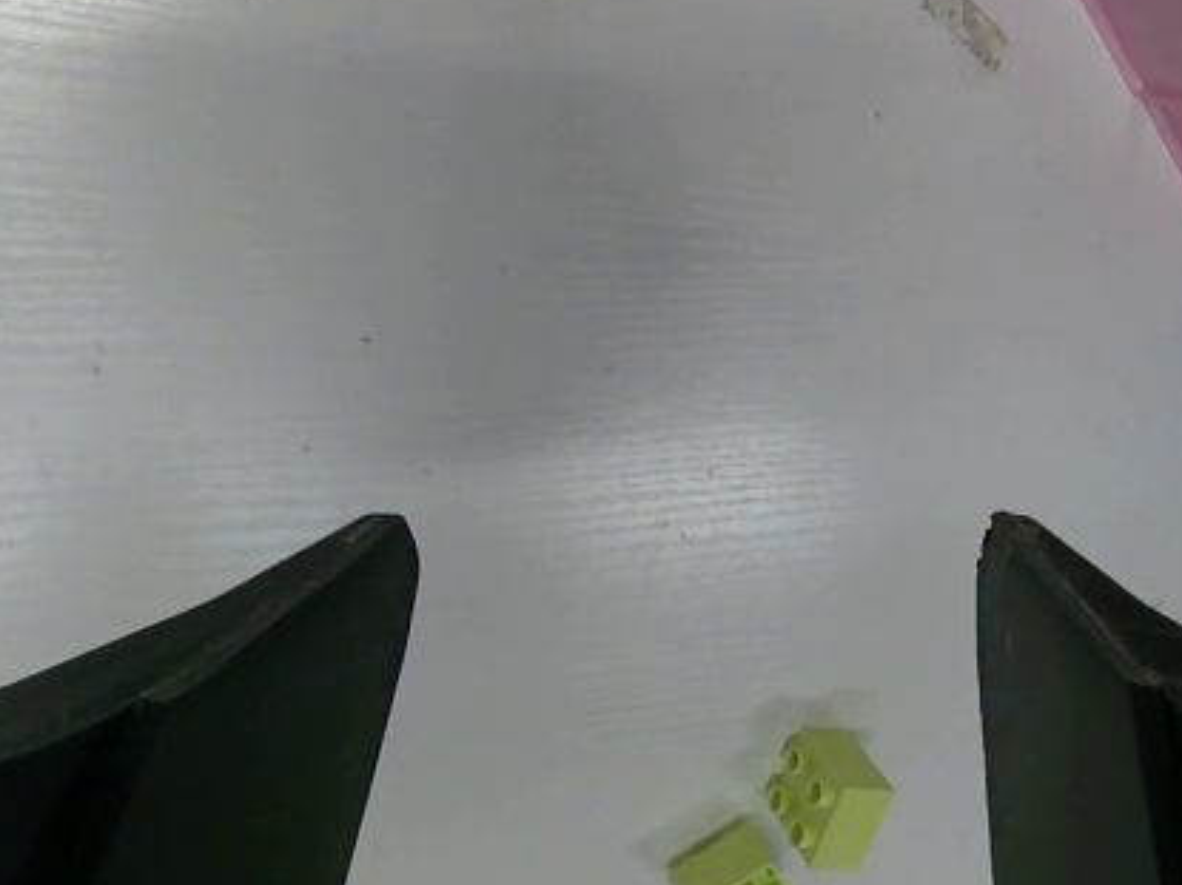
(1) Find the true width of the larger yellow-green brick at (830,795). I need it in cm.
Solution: 3.6
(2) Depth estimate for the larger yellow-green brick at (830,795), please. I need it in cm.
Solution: 34.3
